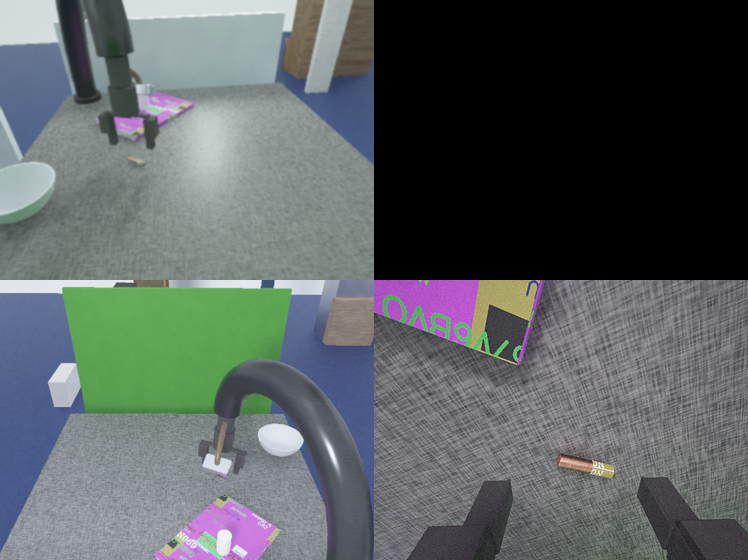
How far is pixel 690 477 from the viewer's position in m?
0.163

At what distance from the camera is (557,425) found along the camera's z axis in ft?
0.435

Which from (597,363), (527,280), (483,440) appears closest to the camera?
(527,280)

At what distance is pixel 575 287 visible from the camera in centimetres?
9.6

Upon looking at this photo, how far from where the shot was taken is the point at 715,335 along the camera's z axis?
11.1 centimetres

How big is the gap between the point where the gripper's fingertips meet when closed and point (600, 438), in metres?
0.045

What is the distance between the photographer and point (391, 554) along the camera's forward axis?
191mm

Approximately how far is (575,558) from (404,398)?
0.745 feet

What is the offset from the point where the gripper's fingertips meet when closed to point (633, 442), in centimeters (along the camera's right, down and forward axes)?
(4.7, -2.3, 3.3)

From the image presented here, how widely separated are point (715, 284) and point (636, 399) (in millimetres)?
72

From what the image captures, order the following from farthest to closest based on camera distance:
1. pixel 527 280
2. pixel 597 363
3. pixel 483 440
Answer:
pixel 483 440 > pixel 597 363 > pixel 527 280

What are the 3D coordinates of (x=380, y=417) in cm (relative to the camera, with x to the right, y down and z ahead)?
(-11.9, -0.1, 12.3)

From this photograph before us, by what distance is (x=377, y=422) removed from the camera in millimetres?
124

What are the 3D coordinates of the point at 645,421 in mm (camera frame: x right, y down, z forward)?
(61, 1, 135)

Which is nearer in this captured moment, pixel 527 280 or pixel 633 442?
pixel 527 280

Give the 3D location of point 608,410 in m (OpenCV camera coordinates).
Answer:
(0.033, -0.006, 0.130)

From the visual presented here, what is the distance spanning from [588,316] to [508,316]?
0.043m

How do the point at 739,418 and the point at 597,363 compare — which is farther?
the point at 739,418

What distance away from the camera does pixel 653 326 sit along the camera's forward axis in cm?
10.7

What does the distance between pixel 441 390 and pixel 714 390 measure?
0.180 metres

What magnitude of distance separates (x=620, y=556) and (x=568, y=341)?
0.791ft

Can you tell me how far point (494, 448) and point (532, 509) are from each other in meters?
0.072

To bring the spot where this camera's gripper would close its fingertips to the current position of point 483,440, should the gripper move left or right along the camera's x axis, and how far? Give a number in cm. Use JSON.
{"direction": "left", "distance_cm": 6.5}

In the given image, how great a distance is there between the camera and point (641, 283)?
9.7cm

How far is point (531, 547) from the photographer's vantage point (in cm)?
19.8

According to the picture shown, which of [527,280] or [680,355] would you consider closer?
[527,280]

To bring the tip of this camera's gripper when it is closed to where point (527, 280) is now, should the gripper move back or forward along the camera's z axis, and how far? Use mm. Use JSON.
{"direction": "back", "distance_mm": 27}
